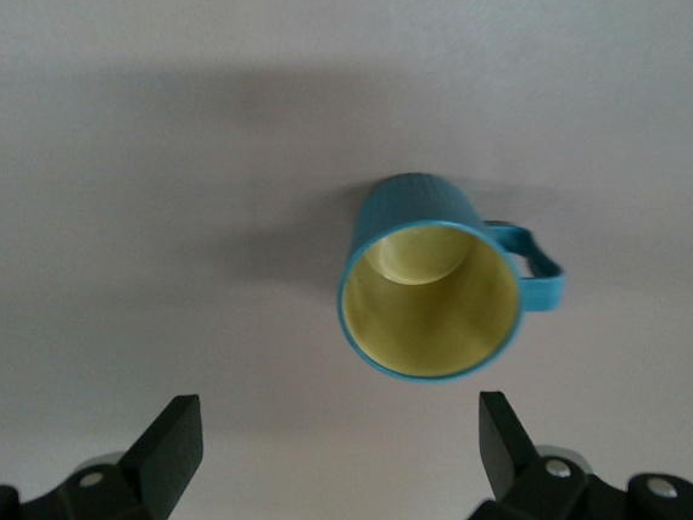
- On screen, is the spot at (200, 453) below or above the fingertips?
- below
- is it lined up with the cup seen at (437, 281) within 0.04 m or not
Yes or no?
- no
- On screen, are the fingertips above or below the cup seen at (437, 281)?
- below
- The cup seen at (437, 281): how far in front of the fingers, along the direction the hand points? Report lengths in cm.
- approximately 13.7 cm
